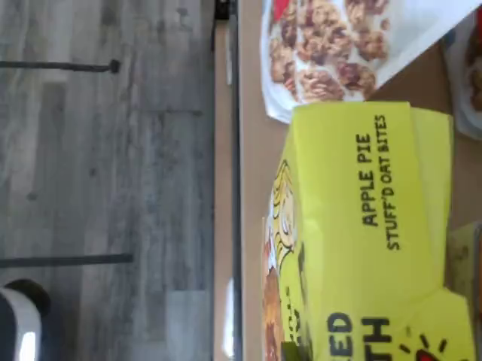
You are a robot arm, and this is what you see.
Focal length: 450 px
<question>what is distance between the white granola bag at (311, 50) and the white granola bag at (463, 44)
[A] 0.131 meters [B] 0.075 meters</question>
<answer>[A] 0.131 meters</answer>
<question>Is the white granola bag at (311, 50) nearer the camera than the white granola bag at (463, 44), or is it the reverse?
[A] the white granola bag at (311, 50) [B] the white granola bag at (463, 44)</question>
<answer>[A] the white granola bag at (311, 50)</answer>
